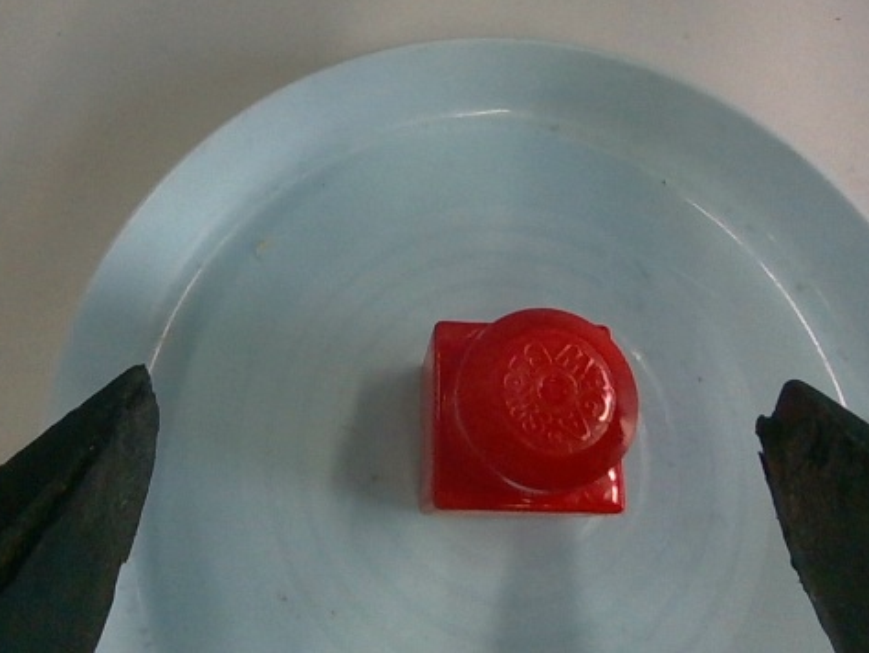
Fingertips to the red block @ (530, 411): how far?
1.2 centimeters

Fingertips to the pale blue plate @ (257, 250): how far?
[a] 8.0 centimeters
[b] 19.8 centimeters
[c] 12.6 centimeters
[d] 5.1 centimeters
a

